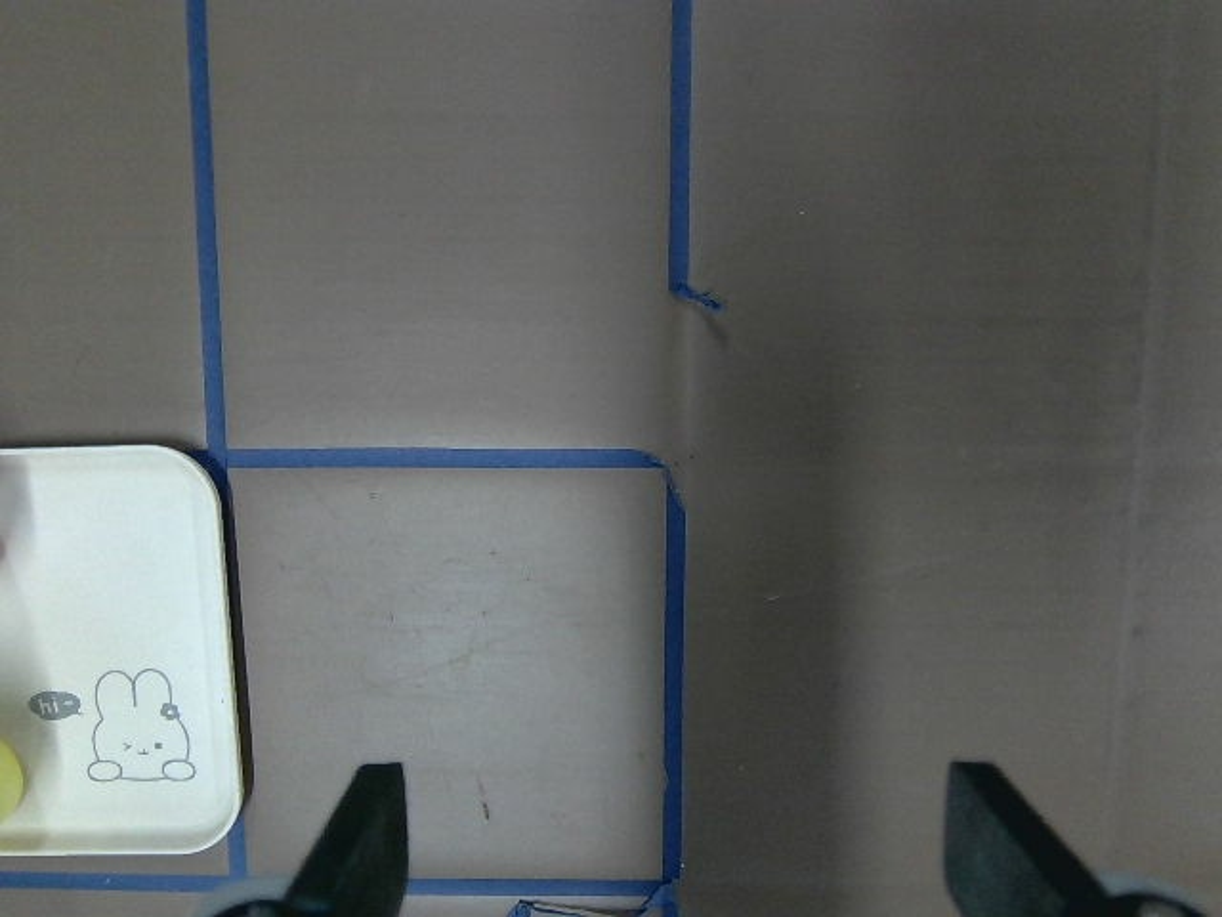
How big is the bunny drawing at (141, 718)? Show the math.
True size ≈ 6.2 cm
Opposite edges: (141, 671), (141, 780)
Size in the image = 780 - 671 = 109 px
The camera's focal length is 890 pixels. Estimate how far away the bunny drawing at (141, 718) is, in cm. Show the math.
Distance = focal length × true size / size in the image = 890 × 6.2 / 109 = 50.6 cm
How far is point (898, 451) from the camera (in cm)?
45.8
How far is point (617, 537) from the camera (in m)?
0.465
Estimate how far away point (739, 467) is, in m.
0.460
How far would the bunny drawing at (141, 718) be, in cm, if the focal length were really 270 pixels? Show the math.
Distance = focal length × true size / size in the image = 270 × 6.2 / 109 = 15.4 cm
